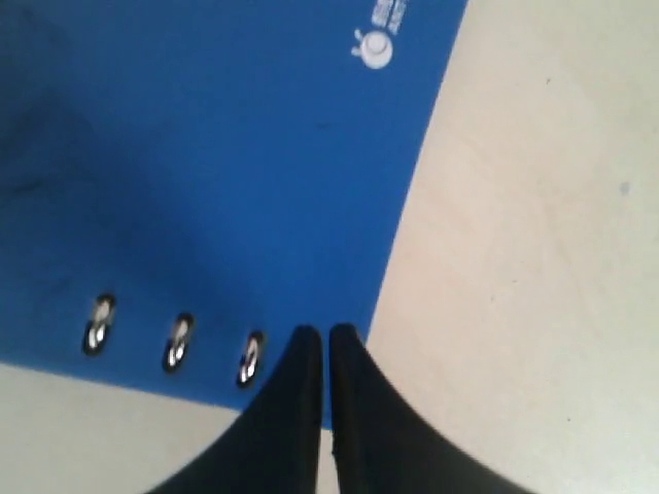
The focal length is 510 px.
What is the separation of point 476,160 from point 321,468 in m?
0.12

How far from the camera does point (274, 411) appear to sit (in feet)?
0.27

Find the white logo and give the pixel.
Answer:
(380, 46)

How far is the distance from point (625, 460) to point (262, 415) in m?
0.19

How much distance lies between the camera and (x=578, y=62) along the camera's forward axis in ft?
0.59

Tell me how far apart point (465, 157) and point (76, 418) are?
0.14 metres

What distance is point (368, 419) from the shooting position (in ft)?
0.25

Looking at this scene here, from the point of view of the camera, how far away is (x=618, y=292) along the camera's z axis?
19.4 cm

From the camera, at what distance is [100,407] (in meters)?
0.14

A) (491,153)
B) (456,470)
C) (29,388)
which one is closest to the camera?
(456,470)

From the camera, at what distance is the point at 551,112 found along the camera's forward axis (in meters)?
0.18

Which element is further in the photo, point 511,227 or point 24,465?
point 511,227

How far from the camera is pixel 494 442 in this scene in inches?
7.20

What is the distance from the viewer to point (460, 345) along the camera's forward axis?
0.577 ft

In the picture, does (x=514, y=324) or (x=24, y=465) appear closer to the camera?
(x=24, y=465)

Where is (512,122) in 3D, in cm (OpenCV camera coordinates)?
(6.3, -3.4, 17.5)

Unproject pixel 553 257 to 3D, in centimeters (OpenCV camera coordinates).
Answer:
(8.1, 1.2, 18.4)

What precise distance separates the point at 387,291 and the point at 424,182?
0.124ft
